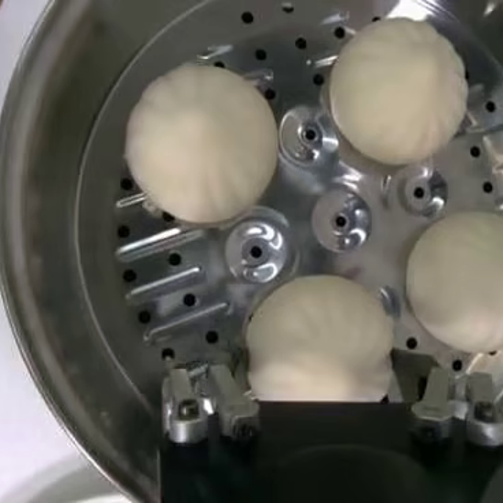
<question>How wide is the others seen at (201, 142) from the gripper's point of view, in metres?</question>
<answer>0.071 metres</answer>
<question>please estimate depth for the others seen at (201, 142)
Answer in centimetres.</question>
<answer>20.2 centimetres</answer>
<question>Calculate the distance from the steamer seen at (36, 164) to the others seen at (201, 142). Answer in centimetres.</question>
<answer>6.7 centimetres</answer>
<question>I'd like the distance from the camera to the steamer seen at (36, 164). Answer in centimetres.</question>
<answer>17.5 centimetres</answer>
